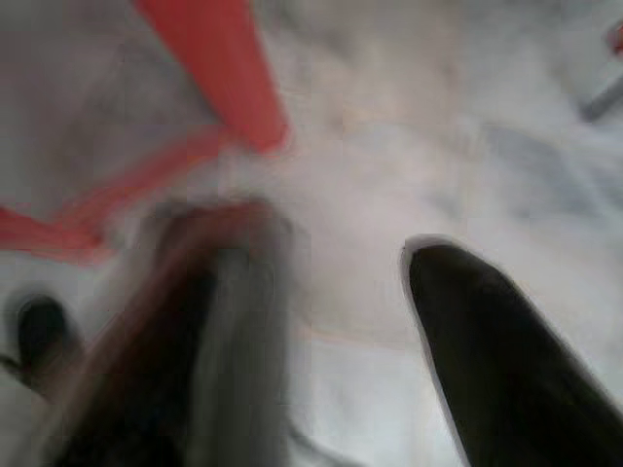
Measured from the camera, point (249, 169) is 21.8 in away.
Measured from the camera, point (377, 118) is 22.6 in away.
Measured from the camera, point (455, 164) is 22.8 in away.
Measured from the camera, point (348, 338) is 21.9 in away.
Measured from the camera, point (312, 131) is 22.2 in away.
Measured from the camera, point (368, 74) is 22.8 in away.
